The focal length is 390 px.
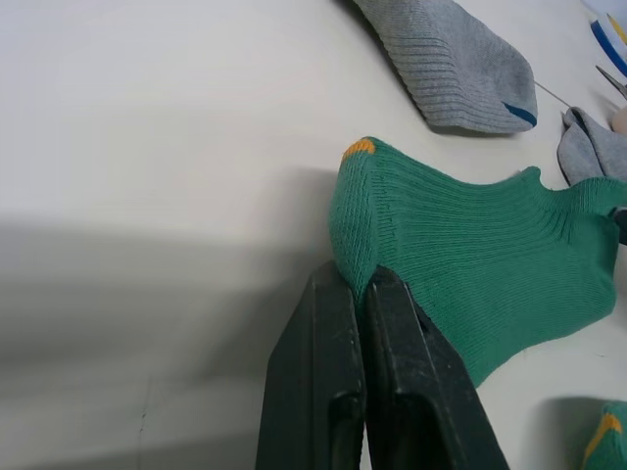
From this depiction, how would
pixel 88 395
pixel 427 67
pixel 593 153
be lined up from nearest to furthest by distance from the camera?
pixel 88 395, pixel 427 67, pixel 593 153

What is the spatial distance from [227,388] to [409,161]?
8.1cm

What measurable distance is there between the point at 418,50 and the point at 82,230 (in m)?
0.16

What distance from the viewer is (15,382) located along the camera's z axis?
0.247 feet

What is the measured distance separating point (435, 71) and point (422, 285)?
0.11m

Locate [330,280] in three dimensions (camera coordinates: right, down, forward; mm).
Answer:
(3, 9, 76)

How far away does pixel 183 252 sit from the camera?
0.325 feet

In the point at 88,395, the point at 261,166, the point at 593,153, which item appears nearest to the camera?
the point at 88,395

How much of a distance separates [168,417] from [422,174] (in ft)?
0.32

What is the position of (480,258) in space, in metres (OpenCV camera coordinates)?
(0.063, 0.010, 0.145)

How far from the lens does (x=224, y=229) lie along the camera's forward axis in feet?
0.35

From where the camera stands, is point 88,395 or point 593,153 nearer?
point 88,395

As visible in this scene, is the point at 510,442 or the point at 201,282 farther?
the point at 510,442

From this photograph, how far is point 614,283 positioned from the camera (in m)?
0.23

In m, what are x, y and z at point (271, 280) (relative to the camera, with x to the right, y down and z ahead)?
(-0.011, 0.013, 0.109)

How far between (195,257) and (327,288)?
4.3 centimetres

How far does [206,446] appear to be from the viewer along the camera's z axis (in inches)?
3.40

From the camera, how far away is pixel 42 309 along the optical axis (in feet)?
0.27

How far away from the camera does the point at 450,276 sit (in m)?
0.13

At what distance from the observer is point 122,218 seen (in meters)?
0.09

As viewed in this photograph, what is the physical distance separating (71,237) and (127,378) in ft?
0.11

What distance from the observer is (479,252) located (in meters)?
0.15

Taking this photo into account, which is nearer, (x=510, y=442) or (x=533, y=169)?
(x=510, y=442)
